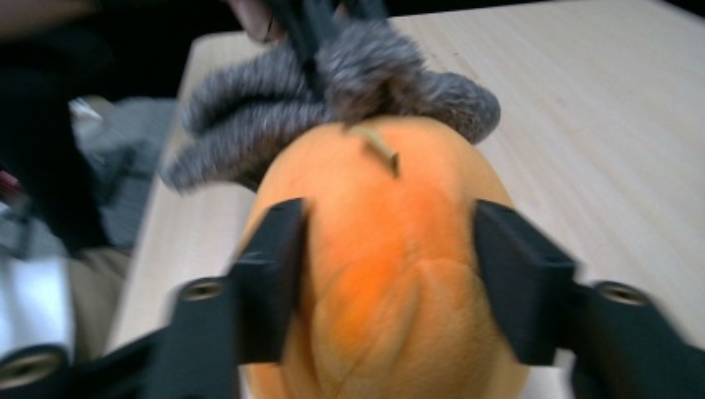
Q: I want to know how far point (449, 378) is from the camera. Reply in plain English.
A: Along the camera's viewing axis, point (449, 378) is 75 mm out.
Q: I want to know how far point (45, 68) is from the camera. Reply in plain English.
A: Along the camera's viewing axis, point (45, 68) is 288 mm out.
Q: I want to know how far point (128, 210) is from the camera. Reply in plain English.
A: Along the camera's viewing axis, point (128, 210) is 1144 mm out.
